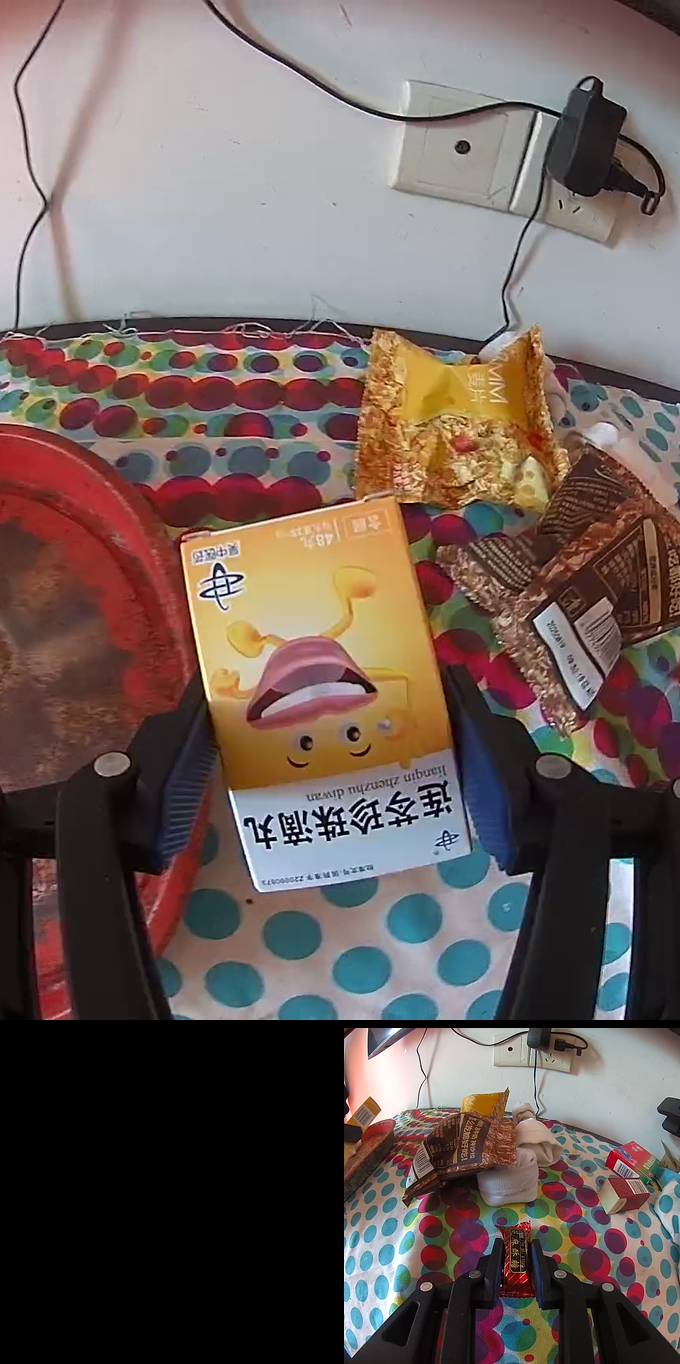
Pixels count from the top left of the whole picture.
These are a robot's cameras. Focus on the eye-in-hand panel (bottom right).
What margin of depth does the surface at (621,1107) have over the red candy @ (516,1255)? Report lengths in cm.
~12.8 cm.
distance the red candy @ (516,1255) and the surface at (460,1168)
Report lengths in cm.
~8.1 cm.
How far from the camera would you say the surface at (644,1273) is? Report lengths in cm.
~10.1 cm.
